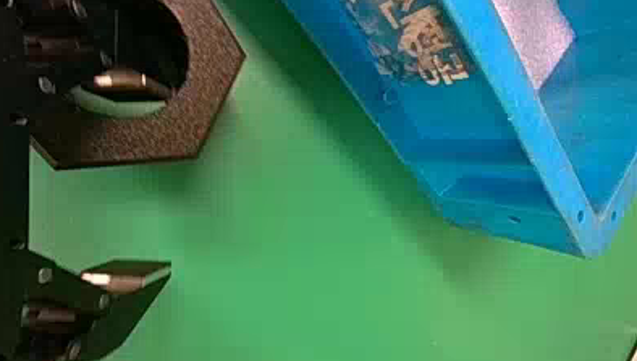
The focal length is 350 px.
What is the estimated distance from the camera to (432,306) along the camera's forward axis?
0.910ft

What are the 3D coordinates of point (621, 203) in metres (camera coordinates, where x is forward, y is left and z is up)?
(0.193, -0.171, -0.013)

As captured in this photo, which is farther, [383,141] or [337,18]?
[383,141]

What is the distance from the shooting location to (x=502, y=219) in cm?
21.1

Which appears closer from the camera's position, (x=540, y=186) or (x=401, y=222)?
(x=540, y=186)

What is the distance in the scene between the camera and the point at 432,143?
222mm

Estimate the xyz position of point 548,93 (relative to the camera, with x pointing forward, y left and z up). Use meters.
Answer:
(0.280, -0.188, 0.071)

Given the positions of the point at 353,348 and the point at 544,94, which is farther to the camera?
the point at 544,94

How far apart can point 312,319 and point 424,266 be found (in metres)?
0.098

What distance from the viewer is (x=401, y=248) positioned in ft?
0.855

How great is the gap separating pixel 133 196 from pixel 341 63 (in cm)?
13.8

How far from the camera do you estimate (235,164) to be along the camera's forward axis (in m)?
0.205

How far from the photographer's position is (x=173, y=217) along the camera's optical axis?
0.192 m

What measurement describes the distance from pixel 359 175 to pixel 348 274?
6.9cm

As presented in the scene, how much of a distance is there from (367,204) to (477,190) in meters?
0.072

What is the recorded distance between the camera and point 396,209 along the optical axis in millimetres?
256

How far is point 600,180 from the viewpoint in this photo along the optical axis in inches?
7.83

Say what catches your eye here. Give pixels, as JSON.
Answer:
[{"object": "nut", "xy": [172, 133]}]
